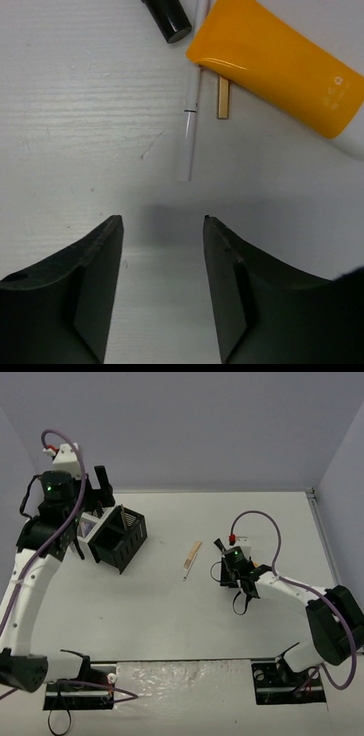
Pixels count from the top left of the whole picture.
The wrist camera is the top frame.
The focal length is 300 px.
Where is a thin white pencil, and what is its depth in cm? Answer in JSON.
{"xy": [188, 114], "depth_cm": 16.7}
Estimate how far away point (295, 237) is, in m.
0.176
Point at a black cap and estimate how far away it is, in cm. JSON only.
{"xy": [165, 19], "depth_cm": 15.1}
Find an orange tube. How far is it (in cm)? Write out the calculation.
Position in the image: (278, 73)
Edge pixels: (205, 20), (358, 108)
Size in pixels = √((358 - 205)² + (108 - 20)²) = 177 px
True size ≈ 8.8 cm
Distance from the camera = focal length × true size / size in pixels = 300 × 8.8 / 177 = 14.9 cm
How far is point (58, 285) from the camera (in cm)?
6.4
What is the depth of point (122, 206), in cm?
17.8
